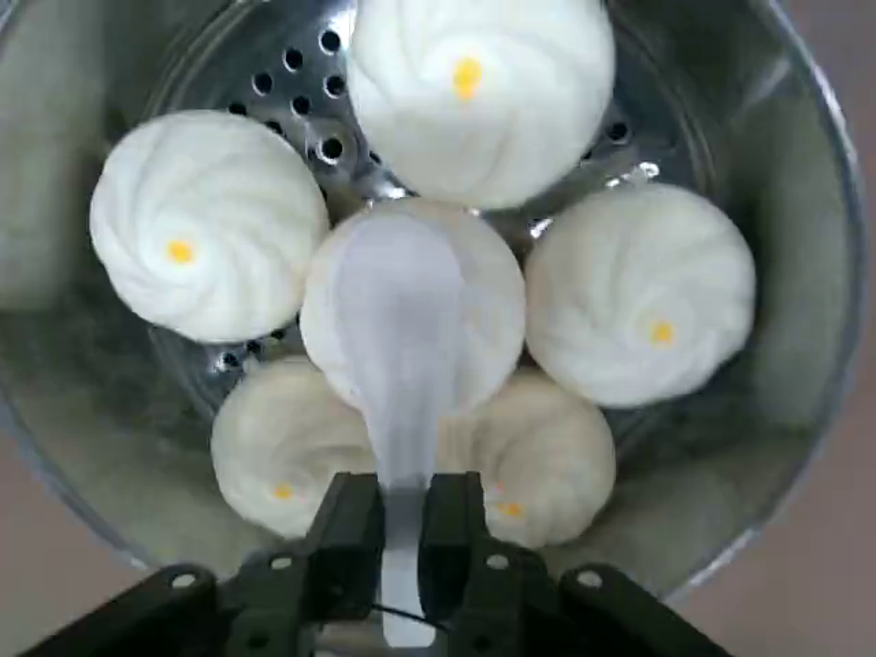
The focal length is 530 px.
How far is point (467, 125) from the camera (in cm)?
14.5
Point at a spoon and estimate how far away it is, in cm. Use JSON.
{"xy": [398, 342], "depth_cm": 14.1}
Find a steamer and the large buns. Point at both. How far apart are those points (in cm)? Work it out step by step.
Steamer: pixel (806, 342), depth ~ 15.2 cm
Large buns: pixel (205, 226), depth ~ 16.1 cm
Offset across the image ~ 18.1 cm
Depth offset = 16.1 - 15.2 = 0.9 cm
Straight-line distance = sqrt(offset across the image**2 + depth offset**2) = sqrt(18.1**2 + 0.9**2) = 18.1 cm
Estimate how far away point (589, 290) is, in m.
0.168
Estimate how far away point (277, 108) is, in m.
0.193
